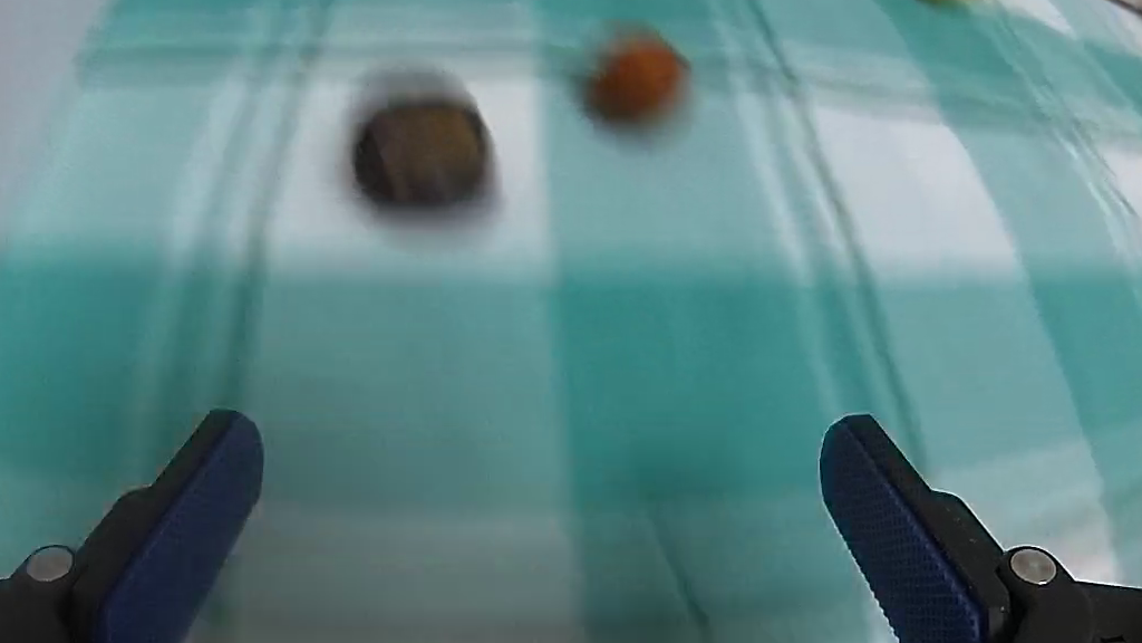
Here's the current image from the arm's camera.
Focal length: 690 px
A grasp on the small reddish-brown round fruit at (638, 79) requires a jaw opening of about 2.6 centimetres.
From the lens, the small reddish-brown round fruit at (638, 79) is about 20.2 centimetres away.
